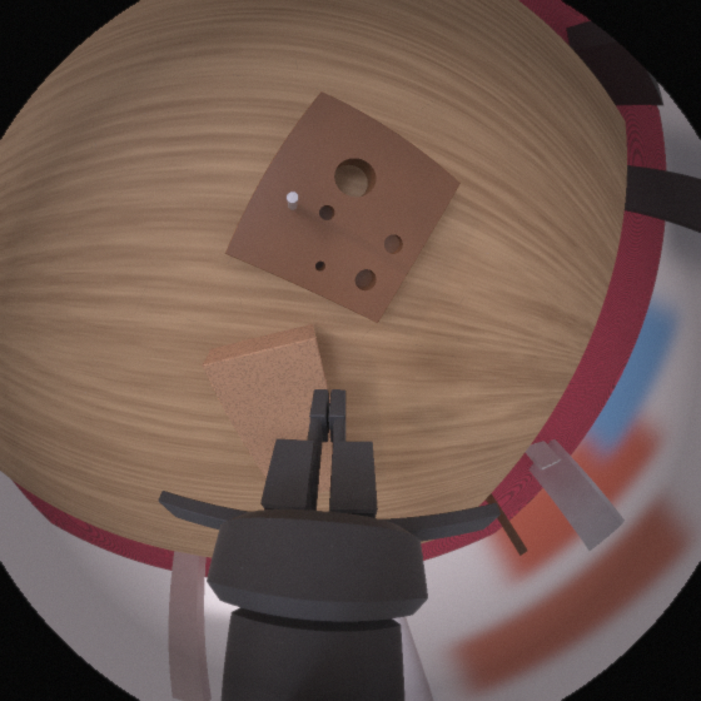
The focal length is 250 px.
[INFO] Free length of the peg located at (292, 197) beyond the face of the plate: 37mm
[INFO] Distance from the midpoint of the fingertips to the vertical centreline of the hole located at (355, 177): 118mm
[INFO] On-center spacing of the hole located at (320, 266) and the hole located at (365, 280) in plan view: 26mm
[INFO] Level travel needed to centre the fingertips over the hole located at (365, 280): 65mm
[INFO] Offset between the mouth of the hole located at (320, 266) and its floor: 10mm
